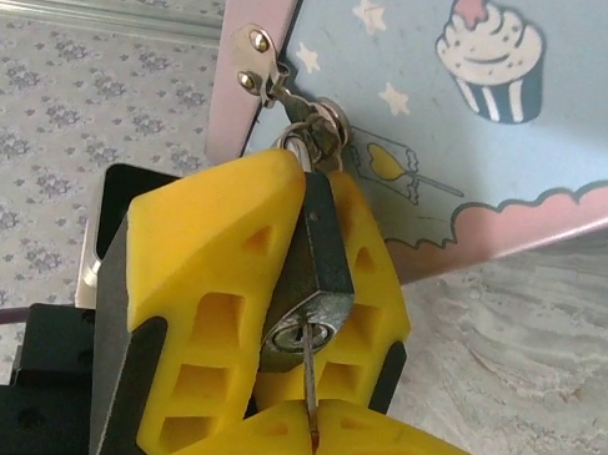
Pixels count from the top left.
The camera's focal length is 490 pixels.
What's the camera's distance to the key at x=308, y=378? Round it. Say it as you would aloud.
nine centimetres

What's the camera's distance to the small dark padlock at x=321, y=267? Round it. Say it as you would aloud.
eight centimetres

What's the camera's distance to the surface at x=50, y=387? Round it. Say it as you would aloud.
twelve centimetres

